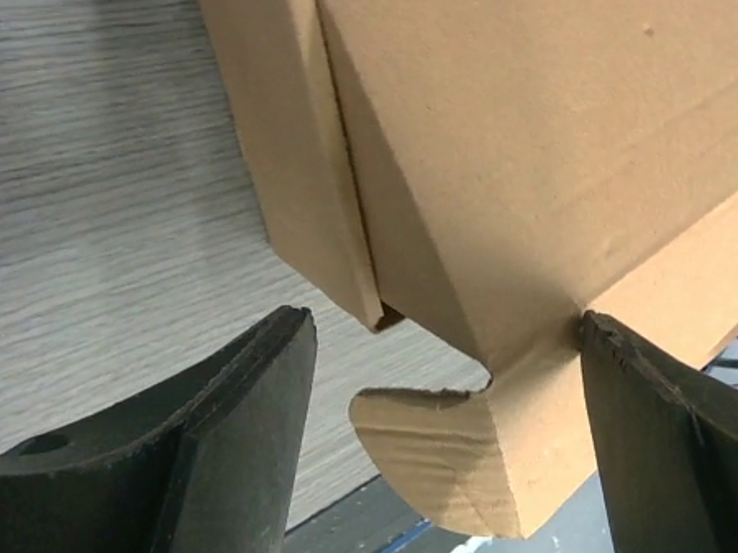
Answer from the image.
**is it lined up with the cardboard box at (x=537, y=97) within 3 cm or not
Yes or no?**
no

**Distance of the cardboard box from the lens?**
14.5 cm

